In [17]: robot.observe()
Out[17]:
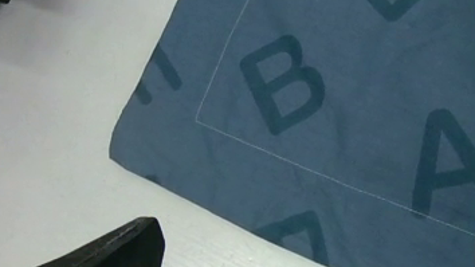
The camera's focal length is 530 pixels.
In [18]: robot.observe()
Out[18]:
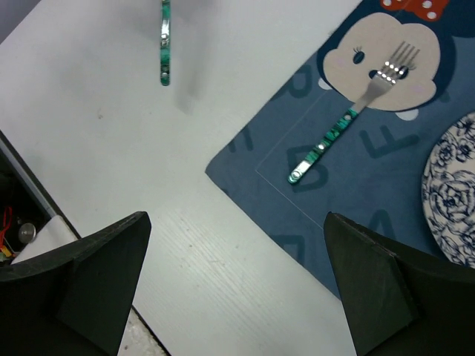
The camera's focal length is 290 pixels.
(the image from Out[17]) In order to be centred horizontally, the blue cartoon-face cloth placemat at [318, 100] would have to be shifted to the left.
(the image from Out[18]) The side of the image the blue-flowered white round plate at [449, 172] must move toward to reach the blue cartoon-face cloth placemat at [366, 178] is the left.
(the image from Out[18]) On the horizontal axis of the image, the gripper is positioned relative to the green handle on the left.
